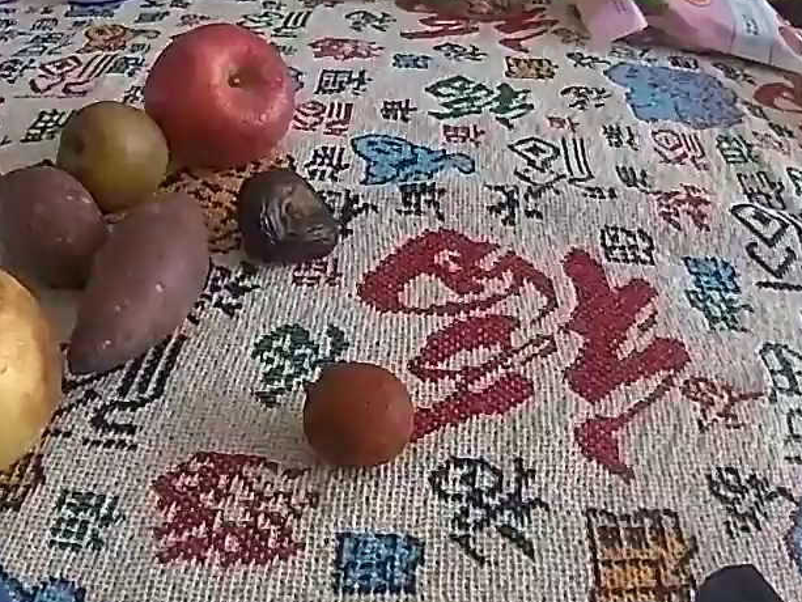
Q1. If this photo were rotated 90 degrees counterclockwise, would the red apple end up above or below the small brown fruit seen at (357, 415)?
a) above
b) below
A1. b

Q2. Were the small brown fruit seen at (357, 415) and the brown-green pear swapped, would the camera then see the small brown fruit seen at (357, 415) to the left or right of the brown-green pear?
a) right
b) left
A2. b

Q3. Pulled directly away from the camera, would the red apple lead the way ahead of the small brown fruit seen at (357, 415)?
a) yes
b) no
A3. a

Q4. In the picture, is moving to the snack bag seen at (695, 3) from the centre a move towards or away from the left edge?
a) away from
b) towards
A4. a

